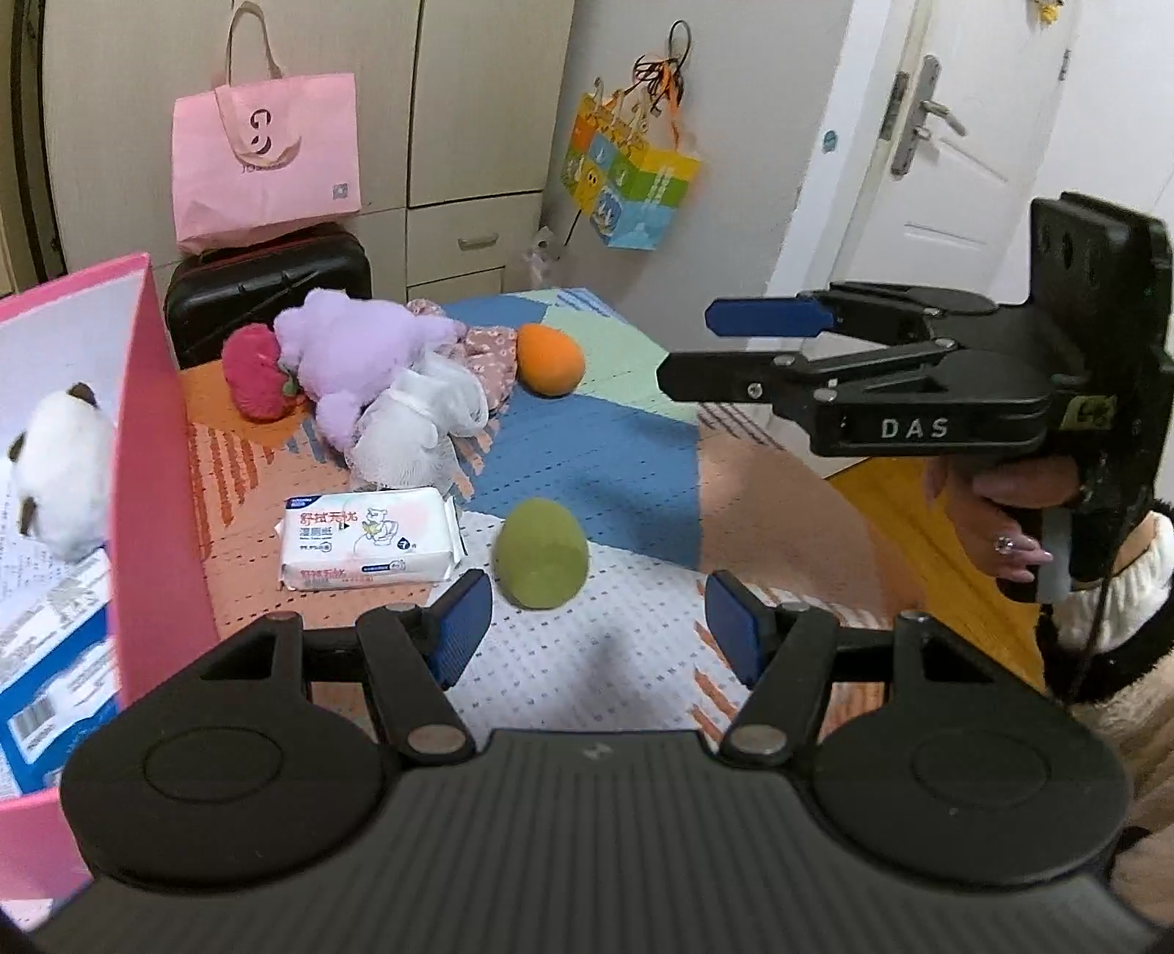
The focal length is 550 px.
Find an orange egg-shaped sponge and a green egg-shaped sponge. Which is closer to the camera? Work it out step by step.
Orange egg-shaped sponge: pixel (551, 360), depth ~ 34.4 cm
Green egg-shaped sponge: pixel (541, 552), depth ~ 23.0 cm
Compare the depths: 23.0 < 34.4
Answer: green egg-shaped sponge
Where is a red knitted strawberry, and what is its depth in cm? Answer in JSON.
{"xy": [257, 373], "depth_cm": 27.9}
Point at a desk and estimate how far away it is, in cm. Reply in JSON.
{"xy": [617, 470], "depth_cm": 32.2}
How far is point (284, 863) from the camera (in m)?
0.034
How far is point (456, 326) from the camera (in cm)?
31.5
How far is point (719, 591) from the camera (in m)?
0.136
